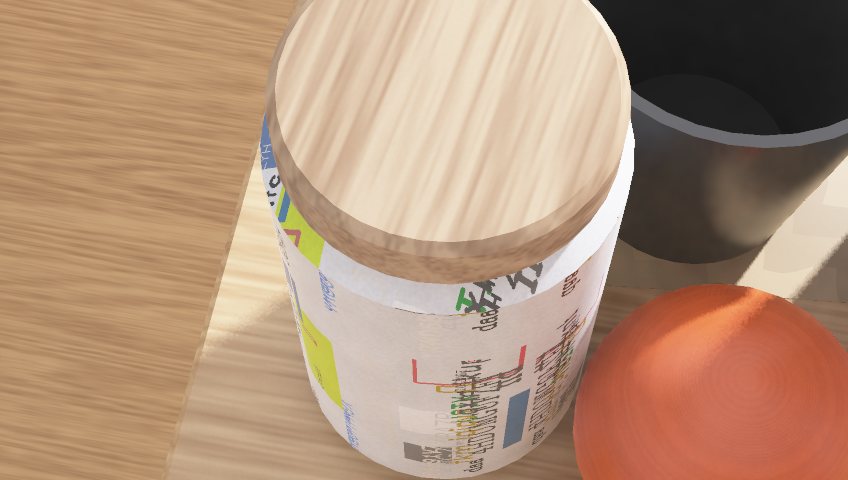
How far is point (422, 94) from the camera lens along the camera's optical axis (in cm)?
25.3

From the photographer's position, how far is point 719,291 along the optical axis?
12.50 inches

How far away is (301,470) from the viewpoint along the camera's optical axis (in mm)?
357

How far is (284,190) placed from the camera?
26.4cm

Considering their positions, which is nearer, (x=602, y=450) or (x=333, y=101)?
(x=333, y=101)

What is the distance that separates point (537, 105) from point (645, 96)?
154 mm

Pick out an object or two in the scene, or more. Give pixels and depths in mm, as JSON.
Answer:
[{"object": "jar", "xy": [446, 216], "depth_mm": 242}]

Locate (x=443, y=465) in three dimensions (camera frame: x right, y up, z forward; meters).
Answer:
(0.005, -0.054, 0.340)

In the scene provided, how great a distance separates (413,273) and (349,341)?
4.0 cm

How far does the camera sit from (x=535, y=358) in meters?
0.29

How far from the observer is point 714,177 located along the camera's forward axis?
12.51 inches

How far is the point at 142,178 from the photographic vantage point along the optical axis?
1.34 m

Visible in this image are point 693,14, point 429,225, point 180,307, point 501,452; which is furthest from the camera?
point 180,307

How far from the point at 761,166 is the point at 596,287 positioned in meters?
0.05

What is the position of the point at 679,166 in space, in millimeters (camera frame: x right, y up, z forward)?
(57, 16, 318)

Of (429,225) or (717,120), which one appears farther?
(717,120)

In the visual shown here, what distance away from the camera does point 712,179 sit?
1.047ft

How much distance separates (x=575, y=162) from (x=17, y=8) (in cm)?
127.0
